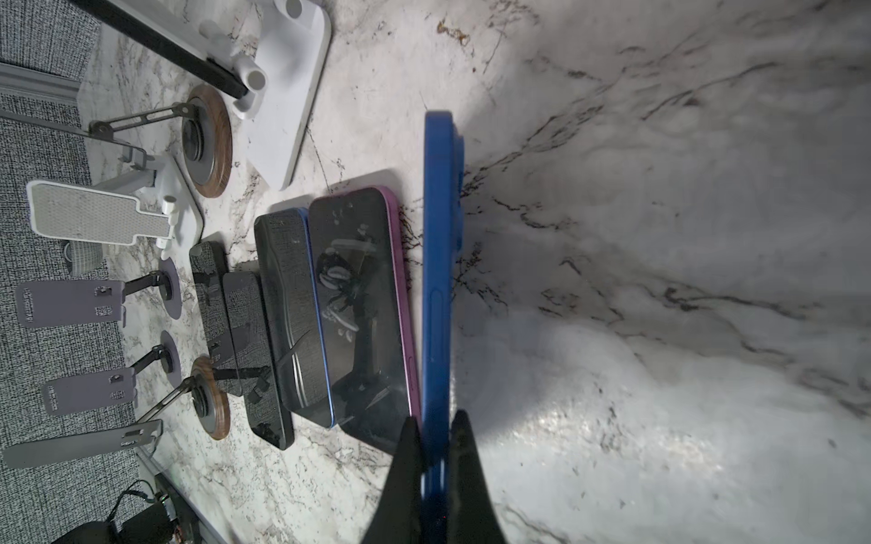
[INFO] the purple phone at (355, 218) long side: 143 millimeters
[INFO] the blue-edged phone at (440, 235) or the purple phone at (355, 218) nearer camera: The blue-edged phone
